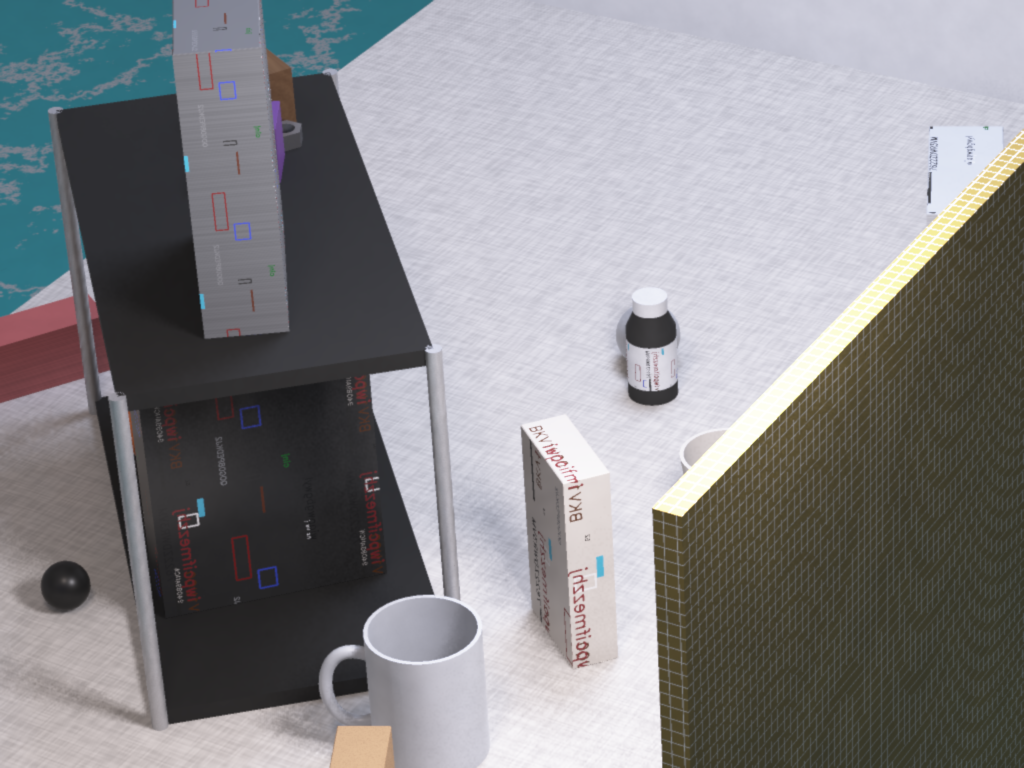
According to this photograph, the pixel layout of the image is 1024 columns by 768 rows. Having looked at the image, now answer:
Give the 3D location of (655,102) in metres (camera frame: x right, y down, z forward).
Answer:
(0.144, -0.282, 3.520)

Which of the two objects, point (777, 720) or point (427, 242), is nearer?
point (777, 720)

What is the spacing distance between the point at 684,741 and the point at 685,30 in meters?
1.60

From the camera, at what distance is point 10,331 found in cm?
308.6

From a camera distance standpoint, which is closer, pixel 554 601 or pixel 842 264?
pixel 554 601

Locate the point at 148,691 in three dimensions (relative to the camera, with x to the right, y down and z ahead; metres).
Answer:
(-0.274, 0.232, 2.653)

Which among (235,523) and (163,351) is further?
(235,523)

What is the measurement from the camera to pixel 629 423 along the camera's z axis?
9.868 feet

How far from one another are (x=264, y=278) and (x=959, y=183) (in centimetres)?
66.3

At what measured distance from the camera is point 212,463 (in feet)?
8.90

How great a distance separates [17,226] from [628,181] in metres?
1.90

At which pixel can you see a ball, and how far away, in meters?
(65, 585), 2.788 meters

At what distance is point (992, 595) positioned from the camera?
257.5cm

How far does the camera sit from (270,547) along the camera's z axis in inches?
108.86

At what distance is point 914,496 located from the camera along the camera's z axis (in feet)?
7.84

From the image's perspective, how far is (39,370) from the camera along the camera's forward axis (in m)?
3.10

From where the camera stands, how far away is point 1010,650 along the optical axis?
8.654ft

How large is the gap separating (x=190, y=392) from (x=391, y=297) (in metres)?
0.18

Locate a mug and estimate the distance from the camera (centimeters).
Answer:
[421,681], 254.9 centimeters
